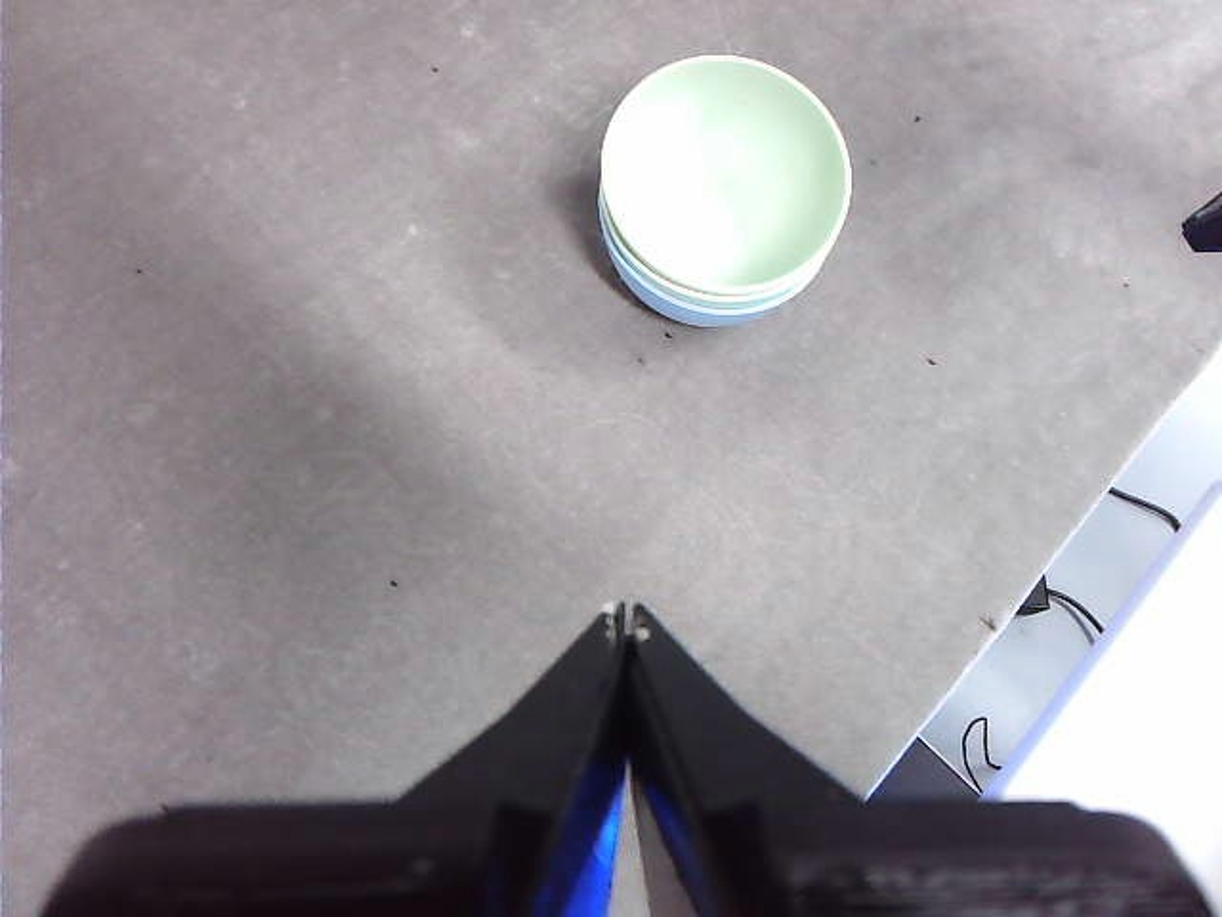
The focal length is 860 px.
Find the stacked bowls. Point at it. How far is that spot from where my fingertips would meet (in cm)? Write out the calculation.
Where the fingertips would meet: at (624, 635), depth ≈ 13.3 cm
Stacked bowls: at (726, 188), depth ≈ 53.4 cm
Forward = object depth - fingertip depth = 53.4 - 13.3 = 40.1 cm
Right of the fingertips ≈ 6.3 cm
Down from the fingertips ≈ -19.4 cm
Straight-line distance = sqrt(forward^2 + right^2 + down^2) = sqrt(40.1^2 + 6.3^2 + (-19.4)^2) = 45.0 cm
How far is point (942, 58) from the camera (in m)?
0.627
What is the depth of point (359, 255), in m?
0.529
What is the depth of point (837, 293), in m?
0.551
